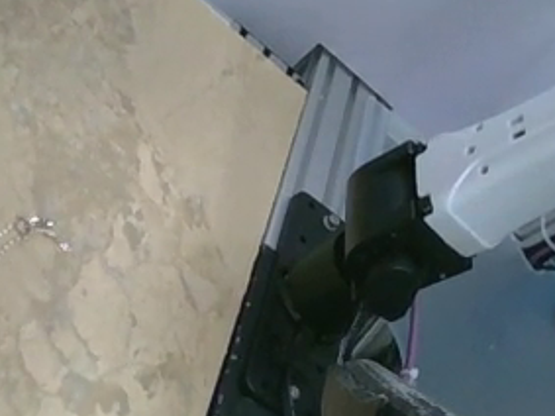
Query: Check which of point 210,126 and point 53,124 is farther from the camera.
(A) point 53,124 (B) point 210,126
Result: (B) point 210,126
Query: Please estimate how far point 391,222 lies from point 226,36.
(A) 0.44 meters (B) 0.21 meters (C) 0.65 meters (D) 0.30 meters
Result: (D) 0.30 meters
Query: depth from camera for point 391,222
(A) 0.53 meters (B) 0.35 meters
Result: (A) 0.53 meters
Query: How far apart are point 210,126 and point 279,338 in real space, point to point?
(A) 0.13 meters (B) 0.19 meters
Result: (B) 0.19 meters
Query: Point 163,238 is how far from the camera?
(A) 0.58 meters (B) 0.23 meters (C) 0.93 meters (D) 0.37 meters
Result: (A) 0.58 meters
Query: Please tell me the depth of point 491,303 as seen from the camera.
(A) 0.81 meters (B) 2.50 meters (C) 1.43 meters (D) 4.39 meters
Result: (A) 0.81 meters
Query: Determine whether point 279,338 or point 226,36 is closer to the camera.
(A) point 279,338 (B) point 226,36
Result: (A) point 279,338
